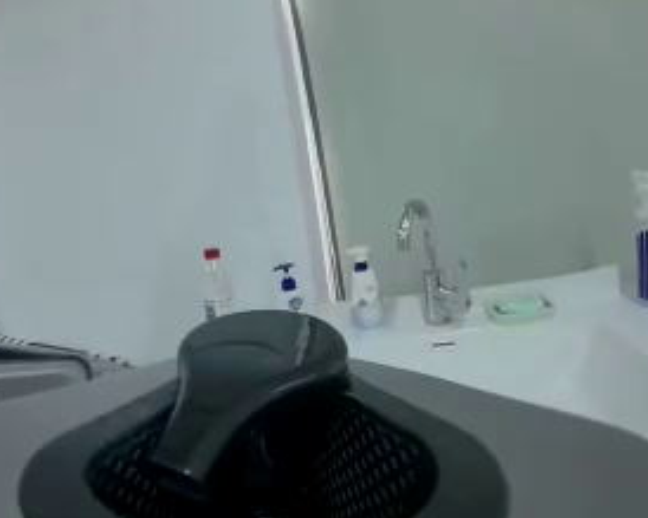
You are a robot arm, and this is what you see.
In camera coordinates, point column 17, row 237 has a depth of 112.5 centimetres.
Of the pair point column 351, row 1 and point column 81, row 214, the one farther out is point column 81, row 214.
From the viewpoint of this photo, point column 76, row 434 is 5.7 centimetres away.
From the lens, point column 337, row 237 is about 102.1 centimetres away.
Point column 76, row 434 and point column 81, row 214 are 122.3 centimetres apart.
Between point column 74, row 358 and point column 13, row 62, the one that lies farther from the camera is point column 13, row 62.
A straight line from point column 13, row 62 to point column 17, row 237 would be 72.6 centimetres long.
